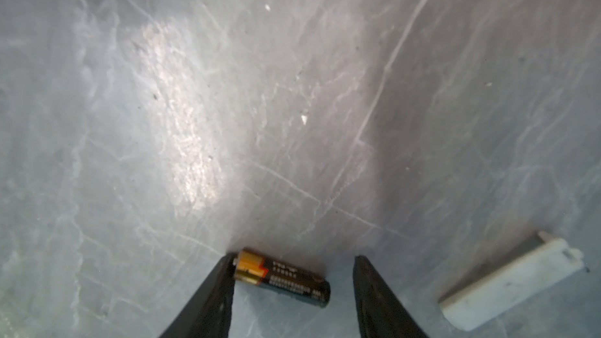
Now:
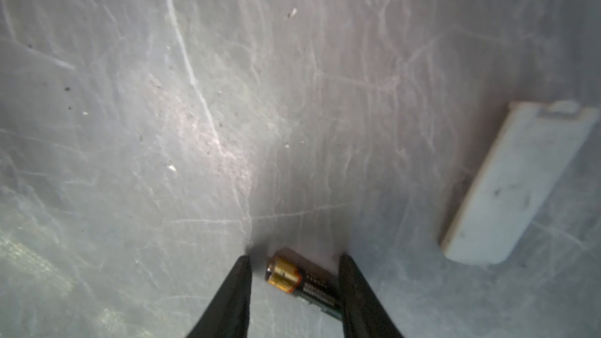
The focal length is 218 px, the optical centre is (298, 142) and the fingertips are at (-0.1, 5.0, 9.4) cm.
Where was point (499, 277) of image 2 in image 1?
out of view
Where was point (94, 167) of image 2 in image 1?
[224, 60]
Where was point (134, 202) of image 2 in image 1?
[234, 122]
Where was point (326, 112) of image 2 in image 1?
[451, 164]
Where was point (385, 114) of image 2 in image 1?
[480, 191]
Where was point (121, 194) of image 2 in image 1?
[229, 105]
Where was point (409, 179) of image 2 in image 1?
[458, 244]
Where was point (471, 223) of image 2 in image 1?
[477, 296]
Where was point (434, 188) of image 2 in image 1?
[466, 259]
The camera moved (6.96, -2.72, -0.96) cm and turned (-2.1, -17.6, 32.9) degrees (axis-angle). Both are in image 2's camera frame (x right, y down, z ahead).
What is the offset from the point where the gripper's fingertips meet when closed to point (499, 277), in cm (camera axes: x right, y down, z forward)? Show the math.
Same point in image 1: out of view, so can't triangulate
Depth ≈ 9.3 cm
Right of the camera ≈ 8.6 cm
Down from the camera ≈ 5.4 cm
From the fingertips = (right, down, depth) - fingertips = (8.6, 5.4, 9.3) - (-0.1, 5.0, 9.4) = (8.7, 0.4, -0.1) cm
Would closing now pinch that exact spot? no
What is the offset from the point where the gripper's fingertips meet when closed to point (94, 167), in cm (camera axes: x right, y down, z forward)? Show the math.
Same point in image 1: (224, 60)
Lens distortion: small
With the camera's turn undone = (224, 60) rotated by (2.1, 17.6, -32.9) degrees = (258, 90)
Disparity in x = 258 - 94 = 164 px
Pixels from centre = 258 - 298 = -40 px
Depth = (focal length × move right - pixels from centre × move ahead) / disparity = (218 × 6.96 - (-40) × (-0.96)) / 164 = (1517.28 - 38.4) / 164 = 1478.88 / 164 = 9.0 cm
Right of the camera = (x - centre x) × depth / focal length = (94 - 298) × 9.0 / 218 = -8.4 cm
Down from the camera = (y - centre y) × depth / focal length = (167 - 142) × 9.0 / 218 = 1.0 cm
From the fingertips = (right, down, depth) - fingertips = (-8.4, 1.0, 9.0) - (-0.1, 5.0, 9.4) = (-8.3, -4.0, -0.4) cm
Would closing now pinch that exact spot? no
